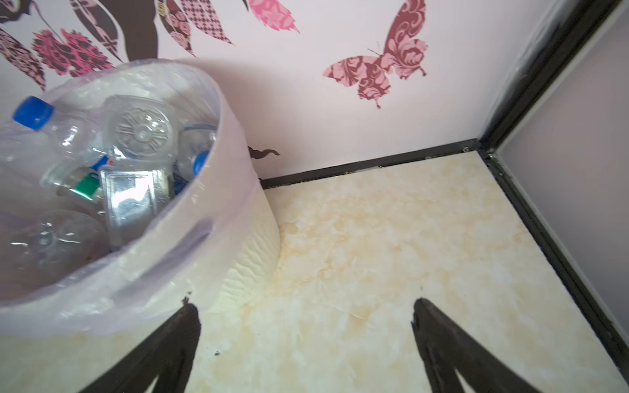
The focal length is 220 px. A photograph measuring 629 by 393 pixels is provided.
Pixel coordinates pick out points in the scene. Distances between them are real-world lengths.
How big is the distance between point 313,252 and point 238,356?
200mm

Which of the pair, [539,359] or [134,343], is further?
[134,343]

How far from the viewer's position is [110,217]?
0.753 feet

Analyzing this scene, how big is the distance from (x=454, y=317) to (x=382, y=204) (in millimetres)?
208

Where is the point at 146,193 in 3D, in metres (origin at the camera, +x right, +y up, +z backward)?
(-0.171, -0.007, -0.237)

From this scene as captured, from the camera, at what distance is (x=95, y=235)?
21.5cm

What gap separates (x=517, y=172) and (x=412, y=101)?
0.262 meters

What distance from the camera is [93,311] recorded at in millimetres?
153

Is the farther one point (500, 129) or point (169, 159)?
point (500, 129)

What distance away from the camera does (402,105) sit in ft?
1.467

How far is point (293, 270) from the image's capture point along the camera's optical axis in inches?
16.45

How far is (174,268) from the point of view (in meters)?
0.177

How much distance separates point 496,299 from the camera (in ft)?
1.146

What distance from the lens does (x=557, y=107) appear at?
371 millimetres

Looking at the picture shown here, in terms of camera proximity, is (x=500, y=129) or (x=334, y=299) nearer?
(x=334, y=299)

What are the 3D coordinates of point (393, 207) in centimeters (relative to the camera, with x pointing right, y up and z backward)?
(18.0, -3.9, -45.1)

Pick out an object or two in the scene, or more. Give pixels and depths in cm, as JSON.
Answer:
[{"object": "butterfly", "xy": [378, 73], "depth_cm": 39.0}, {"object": "black frame strip", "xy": [368, 165], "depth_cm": 52.9}]

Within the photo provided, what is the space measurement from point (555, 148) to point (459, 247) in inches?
9.03
